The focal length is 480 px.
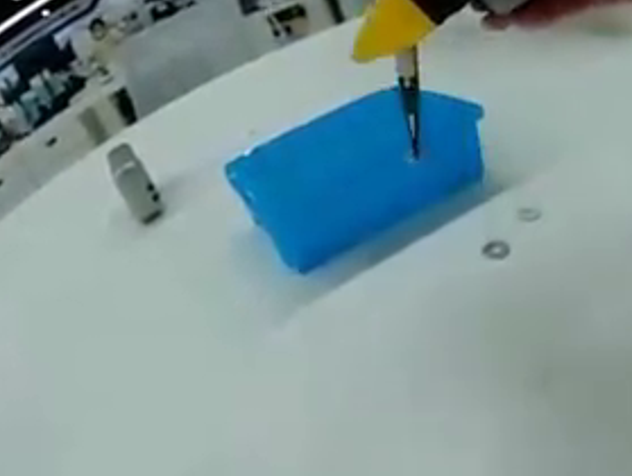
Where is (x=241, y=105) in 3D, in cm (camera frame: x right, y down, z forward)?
(-12.3, -21.8, 75.7)

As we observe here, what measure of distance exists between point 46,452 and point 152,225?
266mm

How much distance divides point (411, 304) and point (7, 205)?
2793mm

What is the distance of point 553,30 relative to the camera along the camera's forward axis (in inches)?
24.07

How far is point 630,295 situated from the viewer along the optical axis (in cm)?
20.0

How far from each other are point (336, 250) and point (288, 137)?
12.3 centimetres

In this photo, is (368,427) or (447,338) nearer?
(368,427)

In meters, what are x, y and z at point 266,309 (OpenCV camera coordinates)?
(-0.031, 0.044, 0.296)

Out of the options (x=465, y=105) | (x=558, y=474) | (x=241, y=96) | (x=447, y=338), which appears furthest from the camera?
(x=241, y=96)

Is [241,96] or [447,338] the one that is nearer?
[447,338]

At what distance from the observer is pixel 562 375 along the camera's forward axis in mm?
182

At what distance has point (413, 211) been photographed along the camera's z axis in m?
0.32

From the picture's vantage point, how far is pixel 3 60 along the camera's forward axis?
4.44 m

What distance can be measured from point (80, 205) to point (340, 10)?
3.36 meters

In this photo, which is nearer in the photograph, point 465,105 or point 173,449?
point 173,449

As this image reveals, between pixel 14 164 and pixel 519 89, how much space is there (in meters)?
2.69

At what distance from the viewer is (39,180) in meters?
2.39

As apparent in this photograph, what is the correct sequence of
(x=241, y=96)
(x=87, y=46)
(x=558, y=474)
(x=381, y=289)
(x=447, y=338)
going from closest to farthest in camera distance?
(x=558, y=474), (x=447, y=338), (x=381, y=289), (x=241, y=96), (x=87, y=46)

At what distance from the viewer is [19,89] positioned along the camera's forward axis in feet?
14.95

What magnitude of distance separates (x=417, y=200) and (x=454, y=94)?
23.0cm

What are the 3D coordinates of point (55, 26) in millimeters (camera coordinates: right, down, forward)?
(-3027, -2564, 4582)

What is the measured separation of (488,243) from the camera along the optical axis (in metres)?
0.27

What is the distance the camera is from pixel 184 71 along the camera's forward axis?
5.367 feet
